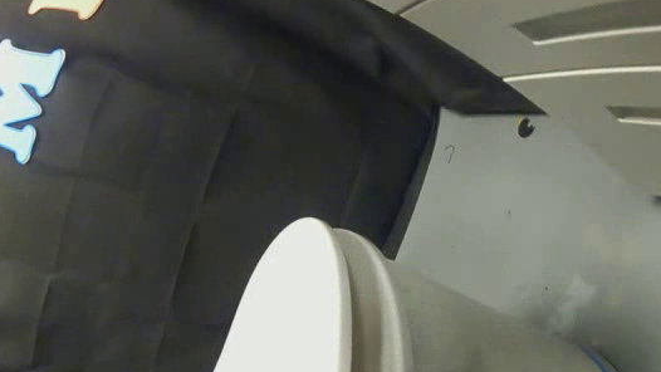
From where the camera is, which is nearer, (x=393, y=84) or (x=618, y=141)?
(x=618, y=141)

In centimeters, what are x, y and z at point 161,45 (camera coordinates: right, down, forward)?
(-48.4, -47.3, 105.1)

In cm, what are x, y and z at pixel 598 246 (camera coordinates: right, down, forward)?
(42.5, 9.7, 55.0)

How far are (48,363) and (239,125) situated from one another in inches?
37.11

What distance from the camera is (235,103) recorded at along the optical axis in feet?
3.624

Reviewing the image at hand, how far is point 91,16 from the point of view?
39.18 inches

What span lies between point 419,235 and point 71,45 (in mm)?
1212

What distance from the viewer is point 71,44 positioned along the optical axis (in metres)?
0.985

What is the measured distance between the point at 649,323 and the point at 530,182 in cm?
42.0

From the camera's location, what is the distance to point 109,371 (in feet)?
2.989

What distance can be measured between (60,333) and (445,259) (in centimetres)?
105.5

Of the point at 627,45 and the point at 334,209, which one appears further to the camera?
the point at 334,209

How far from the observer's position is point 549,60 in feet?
0.892

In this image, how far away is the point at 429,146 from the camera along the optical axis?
1.256 meters

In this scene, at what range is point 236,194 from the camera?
108.3 centimetres

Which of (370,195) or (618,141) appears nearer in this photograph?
(618,141)

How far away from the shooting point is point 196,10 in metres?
1.071
